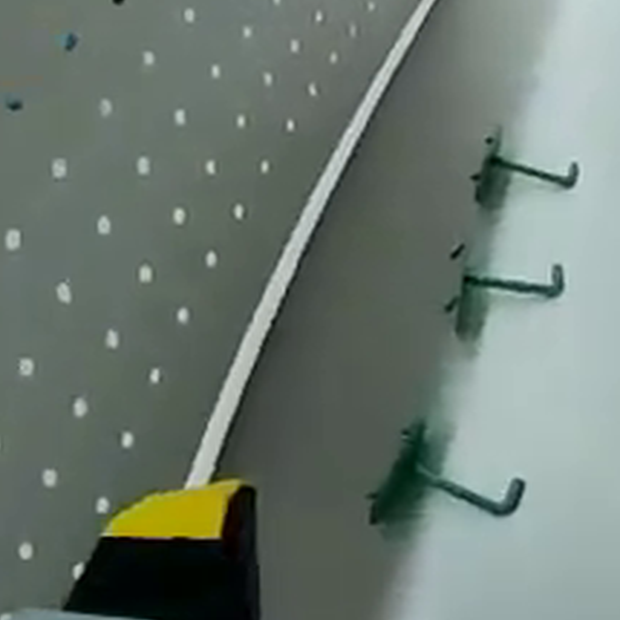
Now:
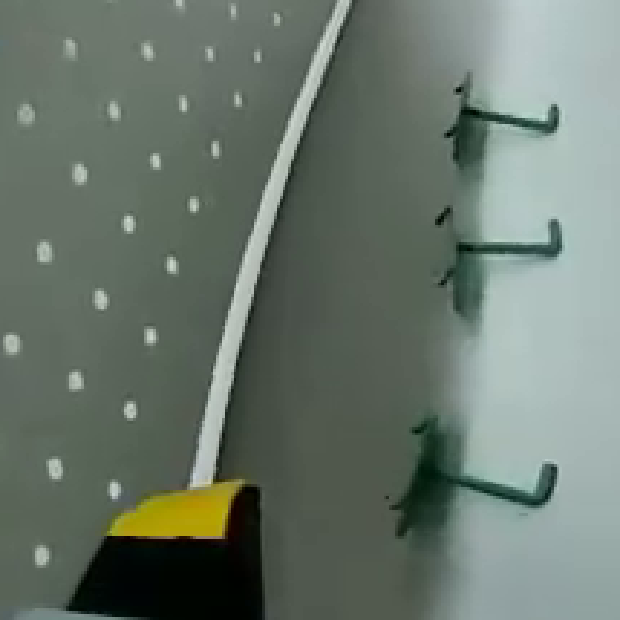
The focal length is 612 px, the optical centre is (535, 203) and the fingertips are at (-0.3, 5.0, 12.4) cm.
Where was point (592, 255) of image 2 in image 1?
[592, 297]
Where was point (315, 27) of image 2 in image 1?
[367, 73]
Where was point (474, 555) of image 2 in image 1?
[440, 551]
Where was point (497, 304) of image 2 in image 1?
[495, 333]
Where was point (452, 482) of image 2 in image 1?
[429, 483]
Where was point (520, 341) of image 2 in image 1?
[513, 368]
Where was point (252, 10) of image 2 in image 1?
[310, 48]
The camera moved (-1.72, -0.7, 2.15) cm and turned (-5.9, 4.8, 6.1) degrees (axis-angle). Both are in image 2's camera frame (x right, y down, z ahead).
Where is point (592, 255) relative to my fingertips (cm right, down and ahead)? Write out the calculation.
In image 1: (592, 297)
Lens distortion: small
Without the rotation = (592, 297) rotated by (5.9, -4.8, -6.1) degrees = (546, 229)
Shift in x = 546 − 592 = -46 px
Pixels from centre = 546 − 535 = 11 px
Depth = (focal length × move right − pixels from centre × move ahead) / shift = (612 × (-1.72) − 11 × 2.15) / (-46) = (-1052.64 − 23.65) / (-46) = -1076.29 / (-46) = 23.4 cm
Right of the camera = (x − centre x) × depth / focal length = (592 − 535) × 23.4 / 612 = 2.2 cm
Down from the camera = (y − centre y) × depth / focal length = (255 − 203) × 23.4 / 612 = 2.0 cm
Offset = (right, down, depth) − fingertips = (2.2, 2.0, 23.4) − (-0.3, 5.0, 12.4) = (2.5, -3.0, 11.0) cm
If I closed now, would that point be between the fingertips? no
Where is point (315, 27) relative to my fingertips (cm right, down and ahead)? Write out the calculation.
In image 1: (367, 73)
Lens distortion: too large to triangulate
Estimated depth ≈ 29.3 cm
Right of the camera ≈ -11.4 cm
Down from the camera ≈ -9.1 cm
Offset = (right, down, depth) − fingertips = (-11.4, -9.1, 29.3) − (-0.3, 5.0, 12.4) = (-11.1, -14.1, 16.9) cm
If I closed now, would that point be between the fingertips? no
